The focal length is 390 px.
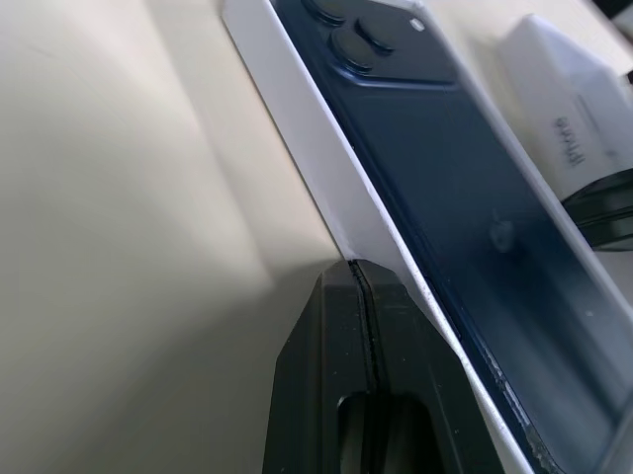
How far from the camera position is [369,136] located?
106 millimetres

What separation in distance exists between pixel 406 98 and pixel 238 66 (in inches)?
2.13

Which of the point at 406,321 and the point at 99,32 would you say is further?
the point at 99,32

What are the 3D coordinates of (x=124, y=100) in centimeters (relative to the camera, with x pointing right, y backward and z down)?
(-4.9, -9.8, -3.5)

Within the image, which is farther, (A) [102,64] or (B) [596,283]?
(B) [596,283]

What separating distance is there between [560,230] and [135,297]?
14.3 cm

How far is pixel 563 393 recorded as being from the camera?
9.8 cm

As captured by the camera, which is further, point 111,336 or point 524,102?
point 524,102

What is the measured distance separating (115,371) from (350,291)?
0.153 ft

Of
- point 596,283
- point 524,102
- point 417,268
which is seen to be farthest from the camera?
point 524,102

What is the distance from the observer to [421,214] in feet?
0.335

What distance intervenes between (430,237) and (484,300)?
0.068 feet

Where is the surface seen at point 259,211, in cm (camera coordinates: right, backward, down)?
(-1.5, -10.4, -0.7)

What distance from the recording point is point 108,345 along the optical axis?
7.3cm

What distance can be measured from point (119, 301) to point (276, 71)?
0.076m

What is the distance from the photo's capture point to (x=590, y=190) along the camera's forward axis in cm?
16.0

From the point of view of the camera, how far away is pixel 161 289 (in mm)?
82

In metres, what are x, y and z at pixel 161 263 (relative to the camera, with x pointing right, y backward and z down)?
(-0.033, -0.084, 0.005)

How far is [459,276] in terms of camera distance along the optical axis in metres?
0.098

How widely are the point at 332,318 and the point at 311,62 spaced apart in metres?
0.076

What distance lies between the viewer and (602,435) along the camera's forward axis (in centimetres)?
9.4

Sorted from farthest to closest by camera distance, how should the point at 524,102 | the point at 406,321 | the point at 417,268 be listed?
the point at 524,102, the point at 417,268, the point at 406,321

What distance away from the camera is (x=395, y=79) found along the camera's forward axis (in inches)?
5.02
